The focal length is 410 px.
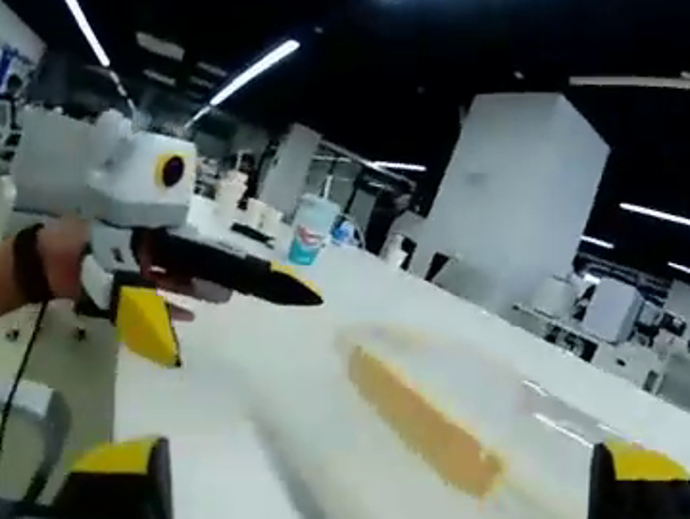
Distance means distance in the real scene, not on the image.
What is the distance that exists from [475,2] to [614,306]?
96.97 inches

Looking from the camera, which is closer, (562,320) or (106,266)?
(106,266)

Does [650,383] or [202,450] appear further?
[650,383]

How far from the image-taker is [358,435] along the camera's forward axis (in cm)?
28.3

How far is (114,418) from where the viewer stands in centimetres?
19.2

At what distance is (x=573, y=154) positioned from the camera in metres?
3.070

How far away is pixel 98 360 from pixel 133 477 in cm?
29.5

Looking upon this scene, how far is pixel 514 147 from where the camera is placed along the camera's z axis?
10.353 feet

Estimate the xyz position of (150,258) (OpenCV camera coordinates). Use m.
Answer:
(-0.147, -0.002, 0.282)

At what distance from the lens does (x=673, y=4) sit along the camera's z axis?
1462 mm

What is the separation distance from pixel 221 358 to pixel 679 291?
641.3cm

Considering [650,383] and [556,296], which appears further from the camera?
[556,296]

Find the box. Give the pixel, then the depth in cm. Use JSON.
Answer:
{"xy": [435, 412], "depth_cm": 16.6}

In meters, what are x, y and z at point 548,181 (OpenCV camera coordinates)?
(1.661, -0.655, 2.985)

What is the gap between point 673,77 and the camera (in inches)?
76.92

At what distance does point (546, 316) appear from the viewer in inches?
102.52

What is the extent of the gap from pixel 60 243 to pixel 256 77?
574.9 centimetres

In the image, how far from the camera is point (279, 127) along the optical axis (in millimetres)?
5730

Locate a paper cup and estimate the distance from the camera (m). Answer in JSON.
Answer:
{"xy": [312, 231], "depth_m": 0.934}
